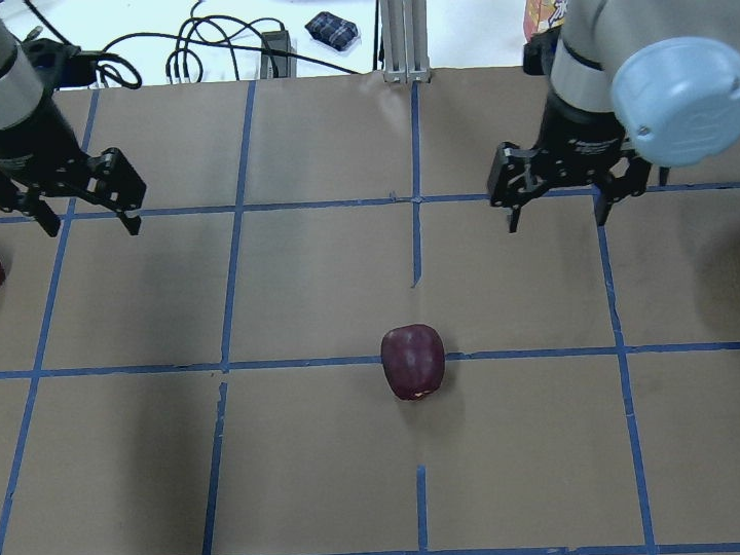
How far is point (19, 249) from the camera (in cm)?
98.9
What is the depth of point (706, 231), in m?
0.941
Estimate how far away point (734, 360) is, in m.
0.862
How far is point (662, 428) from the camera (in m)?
0.832
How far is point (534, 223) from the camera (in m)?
0.953
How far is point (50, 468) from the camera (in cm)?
85.7
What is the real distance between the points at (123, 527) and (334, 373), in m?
0.298
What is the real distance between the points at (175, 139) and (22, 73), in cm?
47.6
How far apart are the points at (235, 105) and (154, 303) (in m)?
0.348
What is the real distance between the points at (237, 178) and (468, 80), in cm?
36.8
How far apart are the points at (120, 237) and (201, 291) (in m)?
0.151
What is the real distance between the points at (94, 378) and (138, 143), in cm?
37.5
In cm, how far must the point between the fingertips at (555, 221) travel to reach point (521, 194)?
7.5
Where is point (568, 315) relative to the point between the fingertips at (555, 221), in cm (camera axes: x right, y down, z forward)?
5.0, 8.5, 15.6
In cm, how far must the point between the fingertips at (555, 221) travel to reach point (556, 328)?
18.5
